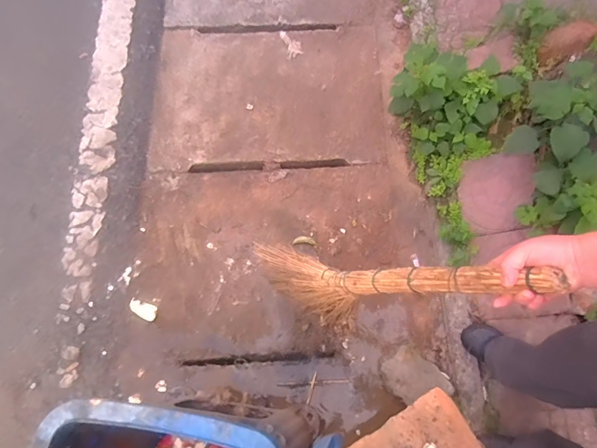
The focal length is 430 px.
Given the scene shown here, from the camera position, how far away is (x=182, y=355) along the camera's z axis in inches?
48.02

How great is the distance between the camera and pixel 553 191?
3.360 ft

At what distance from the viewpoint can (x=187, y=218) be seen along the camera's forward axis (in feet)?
4.431

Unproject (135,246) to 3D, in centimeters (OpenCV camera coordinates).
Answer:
(-46.1, 7.0, 132.2)

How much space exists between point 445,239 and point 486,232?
12.4cm

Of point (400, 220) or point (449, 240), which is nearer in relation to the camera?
point (449, 240)

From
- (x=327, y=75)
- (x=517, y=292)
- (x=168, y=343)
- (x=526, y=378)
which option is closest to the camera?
(x=517, y=292)

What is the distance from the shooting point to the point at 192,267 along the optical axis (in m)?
1.295

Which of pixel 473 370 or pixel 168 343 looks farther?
pixel 168 343

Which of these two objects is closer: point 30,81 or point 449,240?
point 449,240

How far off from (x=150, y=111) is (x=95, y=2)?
1.641ft

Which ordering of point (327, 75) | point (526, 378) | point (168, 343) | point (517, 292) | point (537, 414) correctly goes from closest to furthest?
point (517, 292), point (526, 378), point (537, 414), point (168, 343), point (327, 75)

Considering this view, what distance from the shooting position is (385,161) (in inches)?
53.28

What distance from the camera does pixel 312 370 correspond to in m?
1.161

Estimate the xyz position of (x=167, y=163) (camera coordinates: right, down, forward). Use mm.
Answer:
(-397, -185, 1422)

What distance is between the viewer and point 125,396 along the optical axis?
47.18 inches

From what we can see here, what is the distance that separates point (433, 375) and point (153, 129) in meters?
1.138

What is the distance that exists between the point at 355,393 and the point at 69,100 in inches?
50.82

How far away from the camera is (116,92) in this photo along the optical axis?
4.969ft

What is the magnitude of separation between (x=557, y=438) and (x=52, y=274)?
1.406 m

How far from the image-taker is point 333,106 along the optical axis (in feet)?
4.711

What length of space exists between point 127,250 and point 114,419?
2.230ft

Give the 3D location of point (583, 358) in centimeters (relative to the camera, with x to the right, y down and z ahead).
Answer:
(45.6, 21.4, 61.6)
